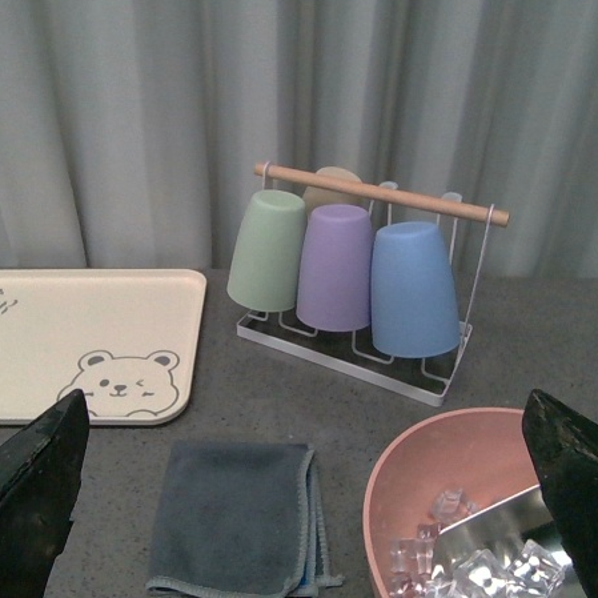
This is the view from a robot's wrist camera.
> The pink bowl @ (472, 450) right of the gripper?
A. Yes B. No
A
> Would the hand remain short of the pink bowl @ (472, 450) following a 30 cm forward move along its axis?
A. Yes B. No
B
